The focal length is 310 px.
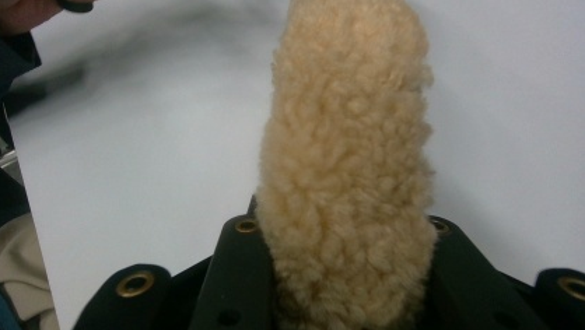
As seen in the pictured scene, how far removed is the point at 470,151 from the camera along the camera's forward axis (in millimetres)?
185

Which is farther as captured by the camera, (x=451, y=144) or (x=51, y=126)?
(x=51, y=126)

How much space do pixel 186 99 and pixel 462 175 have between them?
0.199m

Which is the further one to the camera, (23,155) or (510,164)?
(23,155)

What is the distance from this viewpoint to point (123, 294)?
6.1cm

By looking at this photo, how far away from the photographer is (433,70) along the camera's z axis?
0.222 meters

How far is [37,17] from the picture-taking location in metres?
0.234

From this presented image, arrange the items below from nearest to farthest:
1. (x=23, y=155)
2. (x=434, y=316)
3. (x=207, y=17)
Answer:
(x=434, y=316) → (x=23, y=155) → (x=207, y=17)

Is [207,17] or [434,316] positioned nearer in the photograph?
[434,316]

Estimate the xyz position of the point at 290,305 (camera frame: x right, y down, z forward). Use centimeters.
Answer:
(0.0, 3.1, 6.6)

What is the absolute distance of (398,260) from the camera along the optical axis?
0.066m

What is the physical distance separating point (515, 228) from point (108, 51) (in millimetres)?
343

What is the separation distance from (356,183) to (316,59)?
0.032m

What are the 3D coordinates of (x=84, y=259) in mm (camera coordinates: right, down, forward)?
(-121, 55, 177)

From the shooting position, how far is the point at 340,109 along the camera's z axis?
72mm

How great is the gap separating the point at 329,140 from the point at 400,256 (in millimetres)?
30

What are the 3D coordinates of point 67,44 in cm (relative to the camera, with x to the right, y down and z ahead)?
(-21.9, -11.8, 29.5)

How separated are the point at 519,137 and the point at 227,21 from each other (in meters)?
0.251

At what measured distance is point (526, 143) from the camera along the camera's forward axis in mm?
183

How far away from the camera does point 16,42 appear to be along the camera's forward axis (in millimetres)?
243

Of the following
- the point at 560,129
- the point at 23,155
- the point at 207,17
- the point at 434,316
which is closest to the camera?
the point at 434,316

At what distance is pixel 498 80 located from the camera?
0.211 metres
